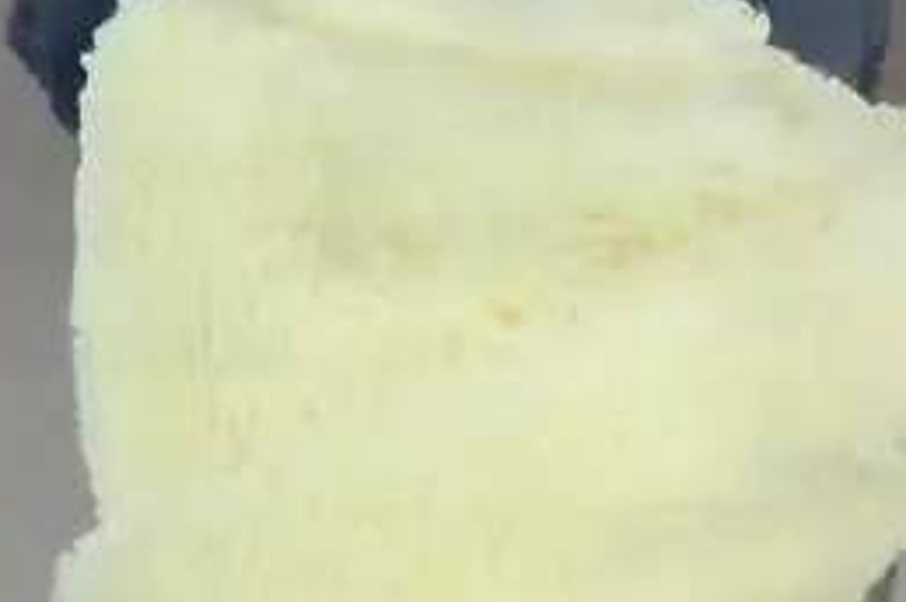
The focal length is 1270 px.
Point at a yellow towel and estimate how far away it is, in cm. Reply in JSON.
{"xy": [536, 344], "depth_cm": 8.0}
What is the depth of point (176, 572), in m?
0.089
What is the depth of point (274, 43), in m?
0.093
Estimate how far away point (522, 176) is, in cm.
8.4
